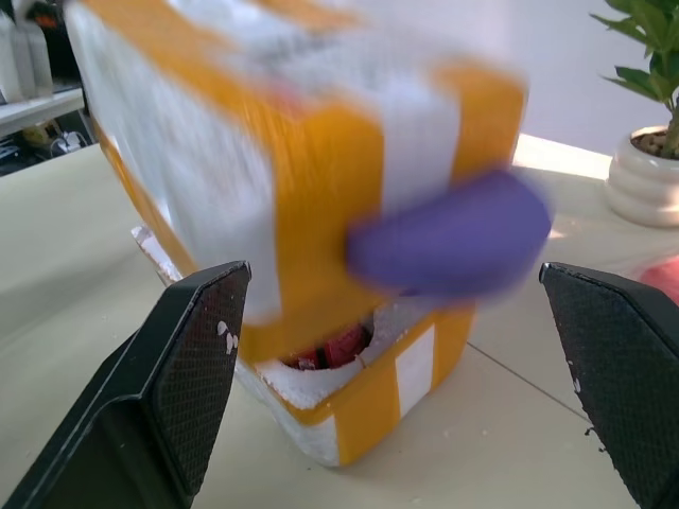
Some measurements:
1. how far is it the surface at [338, 403] to the surface at [631, 427]
In m, please. Just the number.
0.164
2. Can you tell how far the surface at [311, 189] is from the camera in m? Just the number.
0.101
3. How far off is the surface at [70, 429] from whoever took this picture in m? Just the number.
0.053
4. What's the camera's distance to the surface at [279, 200] in m? Just the number.
0.100
5. So how far away from us is the surface at [338, 403] in this picture in m? Just the number.
0.219
6. Estimate the distance between the camera and the surface at [205, 425]. In m, please. Just the number.
0.073
